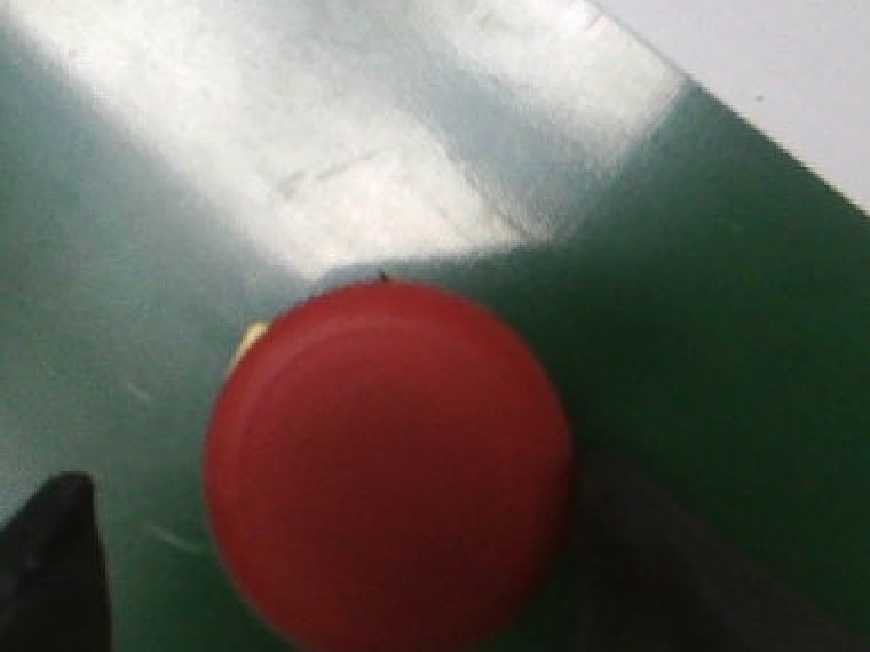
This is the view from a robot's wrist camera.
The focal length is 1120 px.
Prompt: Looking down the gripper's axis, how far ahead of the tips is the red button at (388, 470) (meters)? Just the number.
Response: 0.010

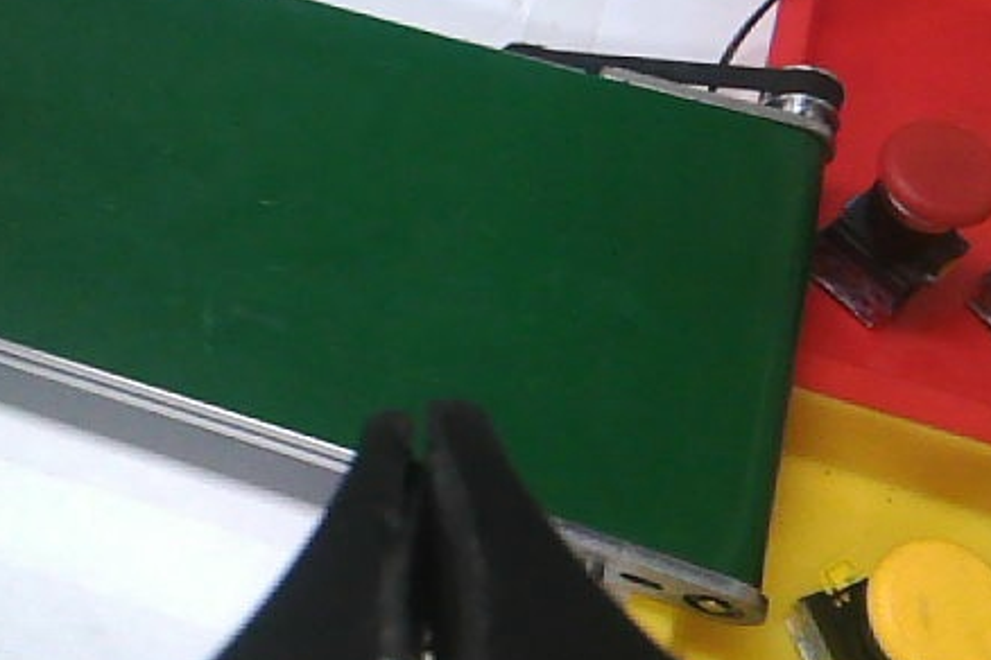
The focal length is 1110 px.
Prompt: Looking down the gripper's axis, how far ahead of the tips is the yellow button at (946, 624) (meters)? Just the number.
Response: 0.127

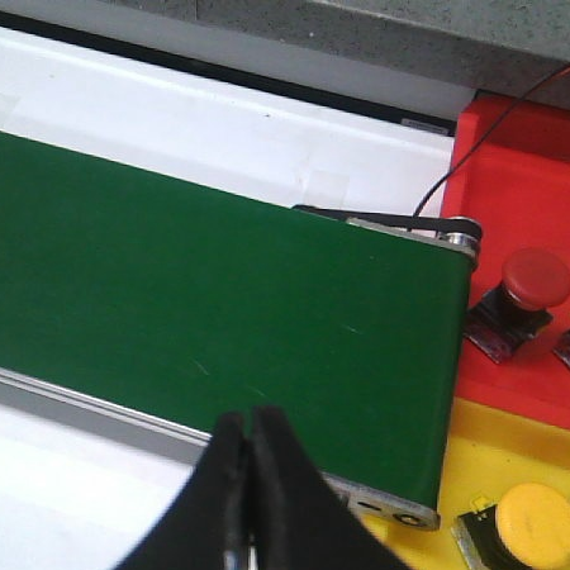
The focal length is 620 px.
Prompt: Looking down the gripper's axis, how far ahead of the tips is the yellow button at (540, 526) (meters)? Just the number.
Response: 0.129

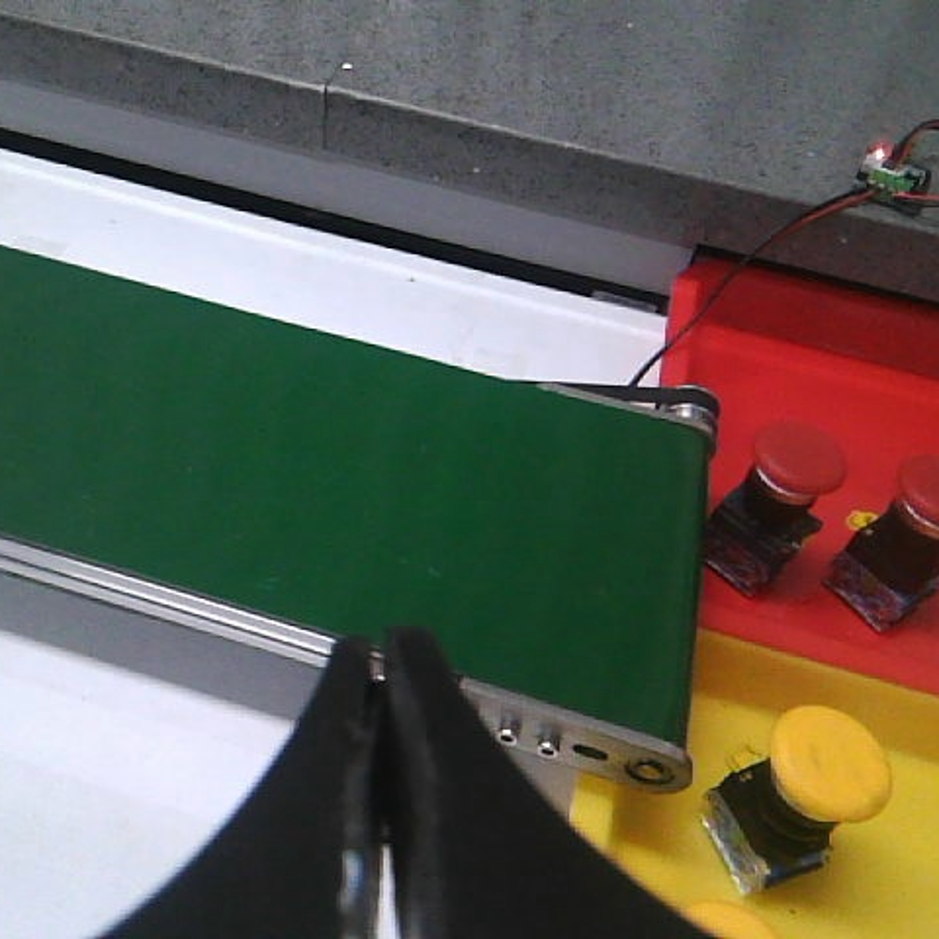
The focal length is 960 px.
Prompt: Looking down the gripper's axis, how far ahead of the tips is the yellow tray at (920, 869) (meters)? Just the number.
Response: 0.184

